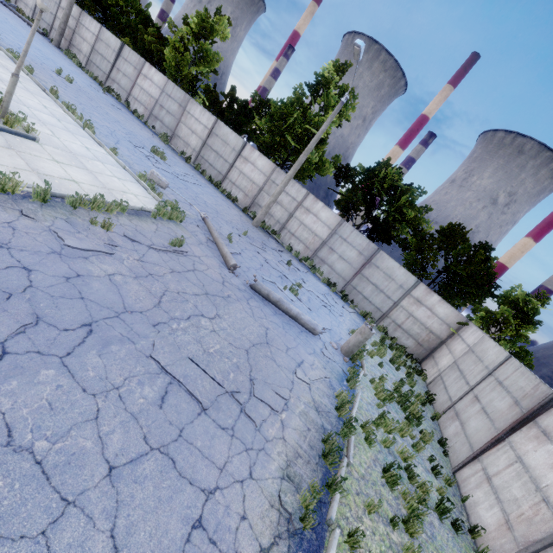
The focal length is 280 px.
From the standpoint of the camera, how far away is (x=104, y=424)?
3578mm

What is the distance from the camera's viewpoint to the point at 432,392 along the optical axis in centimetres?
1296

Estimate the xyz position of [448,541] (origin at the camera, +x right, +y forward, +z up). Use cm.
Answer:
(368, 594, -569)

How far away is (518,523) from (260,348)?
6.80 metres

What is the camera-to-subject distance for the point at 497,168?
69.0 meters

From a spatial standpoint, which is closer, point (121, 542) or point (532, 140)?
point (121, 542)

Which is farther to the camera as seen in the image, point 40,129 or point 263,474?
point 40,129

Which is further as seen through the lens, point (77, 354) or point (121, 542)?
point (77, 354)

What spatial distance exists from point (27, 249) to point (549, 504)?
456 inches

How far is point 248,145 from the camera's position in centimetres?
1923

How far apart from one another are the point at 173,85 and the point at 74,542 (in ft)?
84.4

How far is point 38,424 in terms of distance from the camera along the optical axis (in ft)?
10.4

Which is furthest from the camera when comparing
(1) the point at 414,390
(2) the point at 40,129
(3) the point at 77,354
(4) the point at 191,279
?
(1) the point at 414,390

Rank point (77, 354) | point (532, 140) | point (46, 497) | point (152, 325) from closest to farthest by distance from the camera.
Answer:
point (46, 497) < point (77, 354) < point (152, 325) < point (532, 140)

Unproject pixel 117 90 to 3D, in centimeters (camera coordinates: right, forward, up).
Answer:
(-1330, 2306, 1553)

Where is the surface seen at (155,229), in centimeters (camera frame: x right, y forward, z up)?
(-385, 877, 149)

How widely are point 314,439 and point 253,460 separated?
1.78 meters

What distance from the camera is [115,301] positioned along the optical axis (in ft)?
17.6

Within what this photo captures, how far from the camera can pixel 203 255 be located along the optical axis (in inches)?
375

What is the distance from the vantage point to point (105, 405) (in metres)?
3.77

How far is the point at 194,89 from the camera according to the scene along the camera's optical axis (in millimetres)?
25141

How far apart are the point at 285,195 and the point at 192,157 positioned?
820 cm

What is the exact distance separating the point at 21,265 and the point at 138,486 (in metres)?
4.01
